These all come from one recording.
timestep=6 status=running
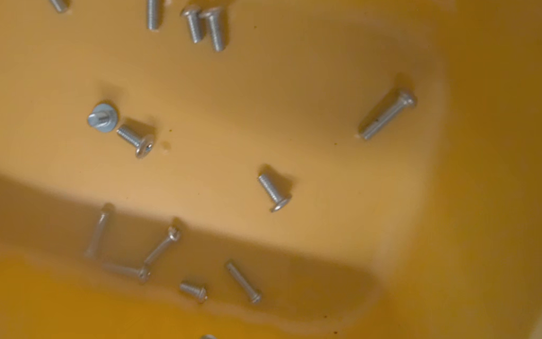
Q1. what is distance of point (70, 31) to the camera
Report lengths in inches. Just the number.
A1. 5.7

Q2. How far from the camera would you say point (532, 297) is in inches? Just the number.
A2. 4.6

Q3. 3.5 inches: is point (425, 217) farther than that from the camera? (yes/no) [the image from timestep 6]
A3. Yes

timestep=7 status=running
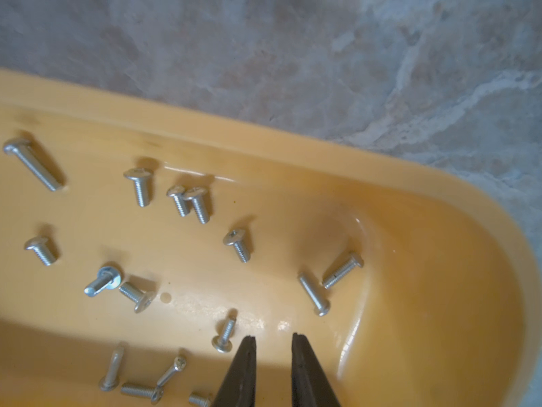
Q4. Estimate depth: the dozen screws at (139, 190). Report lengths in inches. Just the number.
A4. 4.3

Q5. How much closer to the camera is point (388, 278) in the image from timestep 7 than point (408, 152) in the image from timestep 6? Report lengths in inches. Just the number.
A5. 2.3

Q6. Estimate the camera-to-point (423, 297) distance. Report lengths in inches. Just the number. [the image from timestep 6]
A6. 6.2

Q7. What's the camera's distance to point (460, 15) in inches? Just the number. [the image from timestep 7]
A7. 4.1

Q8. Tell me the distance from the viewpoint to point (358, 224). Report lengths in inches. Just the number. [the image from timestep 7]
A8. 4.6

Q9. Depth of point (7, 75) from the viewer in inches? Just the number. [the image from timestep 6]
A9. 5.7

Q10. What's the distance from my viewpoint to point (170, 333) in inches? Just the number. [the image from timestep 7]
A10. 5.0

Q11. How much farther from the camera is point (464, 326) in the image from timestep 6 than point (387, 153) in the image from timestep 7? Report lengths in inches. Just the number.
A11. 0.9

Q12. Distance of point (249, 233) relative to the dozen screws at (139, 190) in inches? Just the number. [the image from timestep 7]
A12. 2.2

